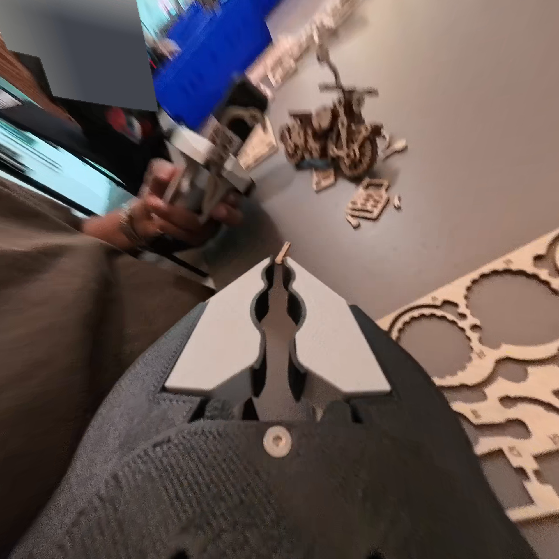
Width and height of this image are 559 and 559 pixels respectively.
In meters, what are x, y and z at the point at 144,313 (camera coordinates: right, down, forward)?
(-0.140, 0.035, 0.242)

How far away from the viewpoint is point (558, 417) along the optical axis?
0.303ft

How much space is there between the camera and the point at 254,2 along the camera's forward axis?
0.47 metres

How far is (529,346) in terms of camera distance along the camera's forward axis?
105 mm

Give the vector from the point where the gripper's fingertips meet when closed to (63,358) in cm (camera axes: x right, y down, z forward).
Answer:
(-15.2, 7.0, 1.2)

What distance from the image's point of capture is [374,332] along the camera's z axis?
0.08 meters

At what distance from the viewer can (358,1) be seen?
0.37 m

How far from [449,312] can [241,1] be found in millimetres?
678

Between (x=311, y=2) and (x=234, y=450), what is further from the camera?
(x=311, y=2)

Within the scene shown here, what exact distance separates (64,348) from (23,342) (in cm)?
2.2

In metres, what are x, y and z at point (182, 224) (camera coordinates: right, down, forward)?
(-0.097, -0.055, 0.234)

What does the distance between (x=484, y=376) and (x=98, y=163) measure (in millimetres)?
1361

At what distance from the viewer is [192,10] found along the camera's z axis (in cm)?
109.5

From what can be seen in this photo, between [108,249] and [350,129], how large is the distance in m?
0.29

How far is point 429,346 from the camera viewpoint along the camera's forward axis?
12.7cm

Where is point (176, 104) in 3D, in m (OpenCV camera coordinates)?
(-0.227, -0.386, 0.519)

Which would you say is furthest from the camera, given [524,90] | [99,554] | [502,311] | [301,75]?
[301,75]

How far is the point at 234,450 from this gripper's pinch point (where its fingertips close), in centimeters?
11.6

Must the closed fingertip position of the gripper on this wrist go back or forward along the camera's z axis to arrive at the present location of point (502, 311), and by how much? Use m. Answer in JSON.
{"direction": "back", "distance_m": 0.036}

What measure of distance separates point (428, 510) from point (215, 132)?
0.32 metres

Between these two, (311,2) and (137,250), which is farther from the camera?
(311,2)

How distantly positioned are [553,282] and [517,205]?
50 millimetres

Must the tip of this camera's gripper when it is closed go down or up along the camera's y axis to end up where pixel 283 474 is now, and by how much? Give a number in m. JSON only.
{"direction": "down", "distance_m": 0.052}

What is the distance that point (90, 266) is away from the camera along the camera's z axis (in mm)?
237

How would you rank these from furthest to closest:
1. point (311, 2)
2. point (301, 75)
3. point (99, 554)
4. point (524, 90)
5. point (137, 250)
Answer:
point (311, 2), point (301, 75), point (137, 250), point (524, 90), point (99, 554)

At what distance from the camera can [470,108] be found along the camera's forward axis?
0.18 metres
